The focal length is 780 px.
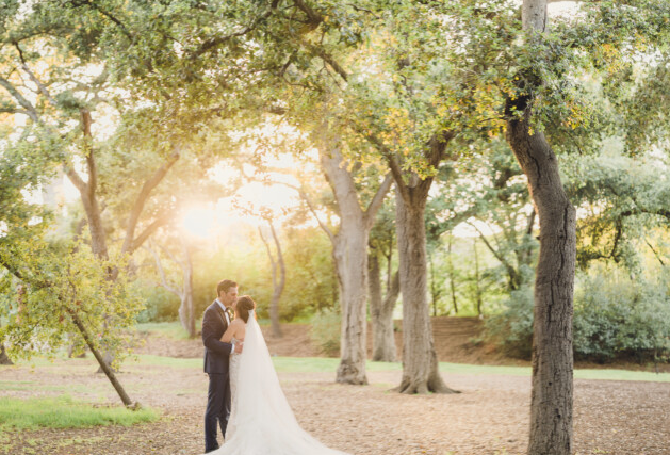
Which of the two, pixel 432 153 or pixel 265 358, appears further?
pixel 432 153

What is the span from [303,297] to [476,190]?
971 inches

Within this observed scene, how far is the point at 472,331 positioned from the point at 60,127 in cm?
2927

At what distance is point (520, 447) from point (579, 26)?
5803 millimetres

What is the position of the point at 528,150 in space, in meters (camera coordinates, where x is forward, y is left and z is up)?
(9.27, -2.23, 0.89)

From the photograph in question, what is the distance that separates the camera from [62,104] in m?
20.6

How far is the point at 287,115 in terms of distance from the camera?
42.4 feet

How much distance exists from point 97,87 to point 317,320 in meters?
23.8

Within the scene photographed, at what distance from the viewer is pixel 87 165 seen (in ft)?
80.0

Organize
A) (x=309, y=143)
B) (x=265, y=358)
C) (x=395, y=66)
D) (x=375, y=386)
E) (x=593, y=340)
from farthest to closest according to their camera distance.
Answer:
(x=593, y=340)
(x=375, y=386)
(x=309, y=143)
(x=395, y=66)
(x=265, y=358)

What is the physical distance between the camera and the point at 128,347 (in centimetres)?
1366

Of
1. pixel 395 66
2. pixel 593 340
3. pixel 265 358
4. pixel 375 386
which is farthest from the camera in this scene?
pixel 593 340

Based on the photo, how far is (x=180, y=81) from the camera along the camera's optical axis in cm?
1106

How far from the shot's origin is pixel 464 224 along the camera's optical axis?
1492 inches

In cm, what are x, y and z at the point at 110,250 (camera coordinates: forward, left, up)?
(1491, 441, -46)

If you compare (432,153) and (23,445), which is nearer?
(23,445)

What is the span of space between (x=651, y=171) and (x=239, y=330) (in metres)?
18.5

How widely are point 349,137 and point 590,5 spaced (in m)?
4.96

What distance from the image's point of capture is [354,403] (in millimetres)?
17252

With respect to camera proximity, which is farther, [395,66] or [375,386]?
[375,386]

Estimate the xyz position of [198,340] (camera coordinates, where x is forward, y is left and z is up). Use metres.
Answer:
(47.22, 8.39, -6.94)

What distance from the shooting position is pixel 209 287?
2160 inches

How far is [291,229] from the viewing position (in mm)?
46835
